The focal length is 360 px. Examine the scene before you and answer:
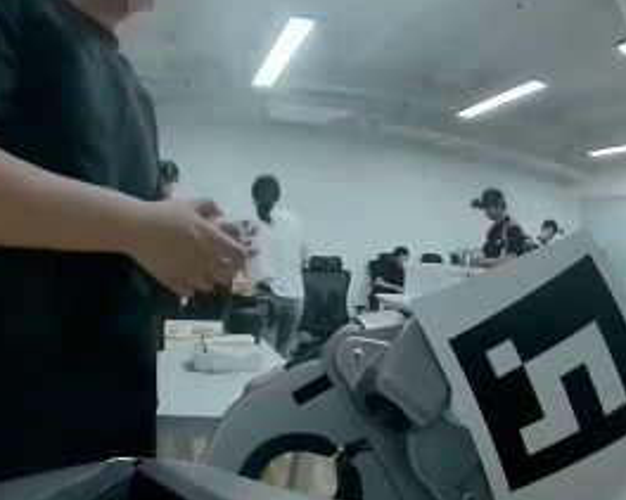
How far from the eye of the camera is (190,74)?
340.9cm

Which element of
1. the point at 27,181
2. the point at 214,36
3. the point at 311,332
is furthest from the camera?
the point at 311,332

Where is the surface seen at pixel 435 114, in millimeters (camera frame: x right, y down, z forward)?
(1633, -1694, 4894)

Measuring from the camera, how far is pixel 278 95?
4009mm

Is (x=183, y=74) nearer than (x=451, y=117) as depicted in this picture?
Yes

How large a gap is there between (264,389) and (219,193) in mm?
3970

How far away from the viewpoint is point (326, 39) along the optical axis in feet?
10.844

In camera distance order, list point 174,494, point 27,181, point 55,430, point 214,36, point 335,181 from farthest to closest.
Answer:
1. point 335,181
2. point 214,36
3. point 55,430
4. point 27,181
5. point 174,494

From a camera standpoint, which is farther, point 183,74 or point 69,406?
point 183,74

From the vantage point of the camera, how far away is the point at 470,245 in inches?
205.38

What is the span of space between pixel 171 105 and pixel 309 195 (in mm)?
1887

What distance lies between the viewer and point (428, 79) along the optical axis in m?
4.219

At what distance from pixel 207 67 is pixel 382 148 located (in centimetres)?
238.1

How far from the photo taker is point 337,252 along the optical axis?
175.06 inches

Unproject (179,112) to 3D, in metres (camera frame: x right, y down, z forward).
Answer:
(-1.401, -1.607, 3.813)

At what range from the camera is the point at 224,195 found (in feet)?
12.952

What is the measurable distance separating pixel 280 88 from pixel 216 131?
848 mm

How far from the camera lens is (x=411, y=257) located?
484.2 cm

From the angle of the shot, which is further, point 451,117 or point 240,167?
point 451,117

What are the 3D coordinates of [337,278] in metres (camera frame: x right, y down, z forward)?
(0.246, 0.276, 3.740)

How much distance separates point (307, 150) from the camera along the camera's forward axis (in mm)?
4381

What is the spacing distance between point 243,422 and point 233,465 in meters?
0.018

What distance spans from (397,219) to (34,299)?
469.2 centimetres
